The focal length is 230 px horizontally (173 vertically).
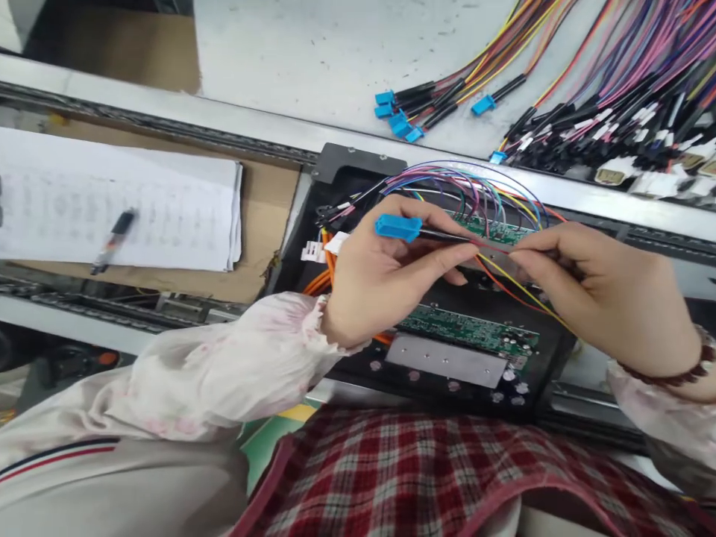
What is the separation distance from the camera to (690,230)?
15.4 cm

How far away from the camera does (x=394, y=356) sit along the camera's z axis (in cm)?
22.3

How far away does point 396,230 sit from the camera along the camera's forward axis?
0.390ft

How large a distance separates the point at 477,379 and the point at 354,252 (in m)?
0.198

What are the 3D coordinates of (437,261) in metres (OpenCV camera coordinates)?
(0.050, -0.006, 0.139)

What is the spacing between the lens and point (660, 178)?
0.152 metres

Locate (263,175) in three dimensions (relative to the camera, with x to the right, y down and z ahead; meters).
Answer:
(-0.137, -0.191, 0.411)

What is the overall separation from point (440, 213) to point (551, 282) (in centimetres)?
8.7

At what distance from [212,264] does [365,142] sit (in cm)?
33.1

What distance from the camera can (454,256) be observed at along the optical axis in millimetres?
139

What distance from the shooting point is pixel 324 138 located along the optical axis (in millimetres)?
262

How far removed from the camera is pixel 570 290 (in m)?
0.110

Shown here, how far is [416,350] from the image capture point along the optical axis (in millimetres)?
217

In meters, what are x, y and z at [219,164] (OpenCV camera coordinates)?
(-0.190, -0.202, 0.404)

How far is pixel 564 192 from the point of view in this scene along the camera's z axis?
0.189 m

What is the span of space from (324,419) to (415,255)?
9.25 inches

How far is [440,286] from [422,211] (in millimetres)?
139
